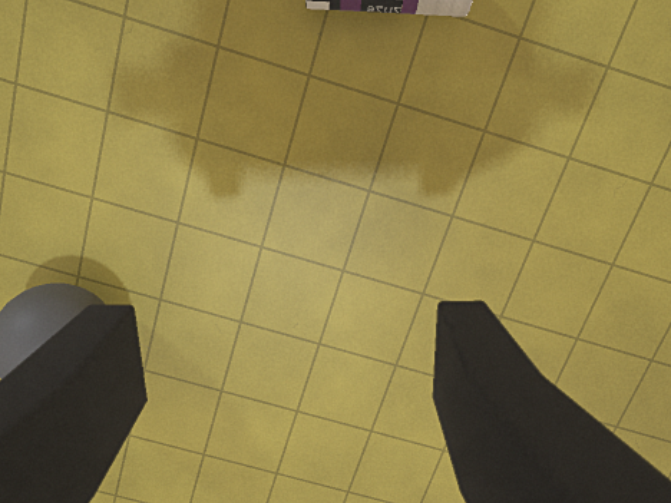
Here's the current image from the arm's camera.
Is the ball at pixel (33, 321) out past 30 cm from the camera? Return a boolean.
False
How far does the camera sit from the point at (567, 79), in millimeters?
The depth is 186 mm.
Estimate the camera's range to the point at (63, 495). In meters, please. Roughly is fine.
It's about 0.08 m away.
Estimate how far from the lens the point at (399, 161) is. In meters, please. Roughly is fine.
It's about 0.19 m away.
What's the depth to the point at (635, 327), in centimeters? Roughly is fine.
Estimated at 21 cm.
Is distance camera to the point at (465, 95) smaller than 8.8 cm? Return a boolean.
False
